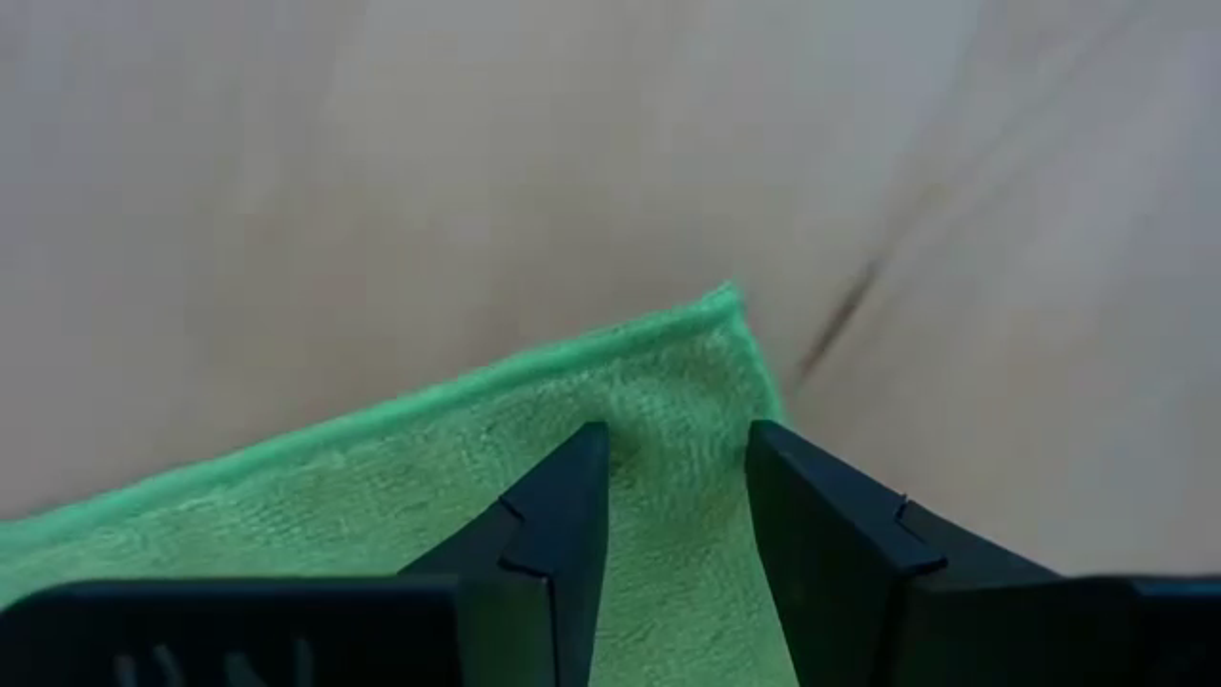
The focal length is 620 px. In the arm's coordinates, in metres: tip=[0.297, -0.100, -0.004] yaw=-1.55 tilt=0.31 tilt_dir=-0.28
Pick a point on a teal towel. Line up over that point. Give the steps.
Teal towel: at (332, 502)
Spot straight below the gripper: (672, 455)
Offset right in the picture ~ -0.060 m
Offset up in the picture ~ -0.008 m
Picture right, in the arm's axes = (cos(yaw), sin(yaw)) = (cos(-1.55), sin(-1.55)) = (0.021, -1.000)
Picture up, in the arm's axes = (-sin(yaw), cos(yaw)) = (1.000, 0.021)
Move = offset right * picture right + offset up * picture up = -0.060 * (0.021, -1.000) + (-0.008) * (1.000, 0.021) = (-0.009, 0.060) m
New position = tip + move = (0.297, -0.100) + (-0.009, 0.060) = (0.288, -0.040) m
Distance to move = sqrt((-0.009)**2 + 0.060**2) = 0.061 m
Already lined up (within 0.02 m)? 0.061 >= 0.02, so no
